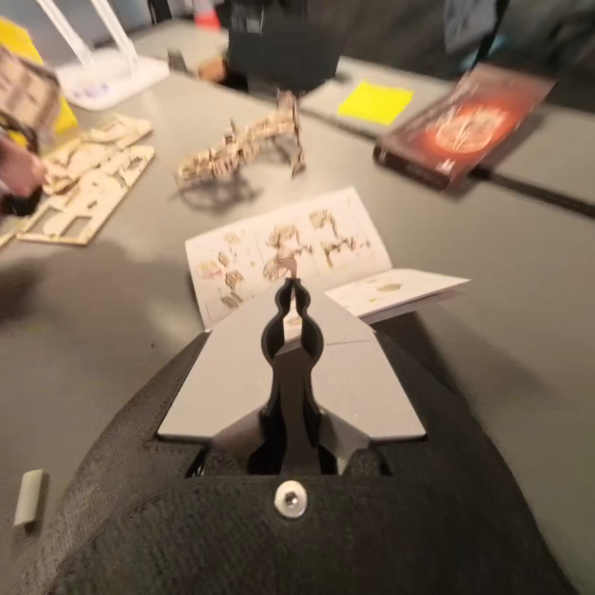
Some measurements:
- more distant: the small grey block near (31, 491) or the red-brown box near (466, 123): red-brown box
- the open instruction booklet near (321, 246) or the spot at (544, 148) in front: open instruction booklet near (321, 246)
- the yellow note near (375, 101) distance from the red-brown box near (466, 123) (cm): 13.9
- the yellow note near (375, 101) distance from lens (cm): 39.9
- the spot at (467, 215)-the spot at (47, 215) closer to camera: spot at (467, 215)
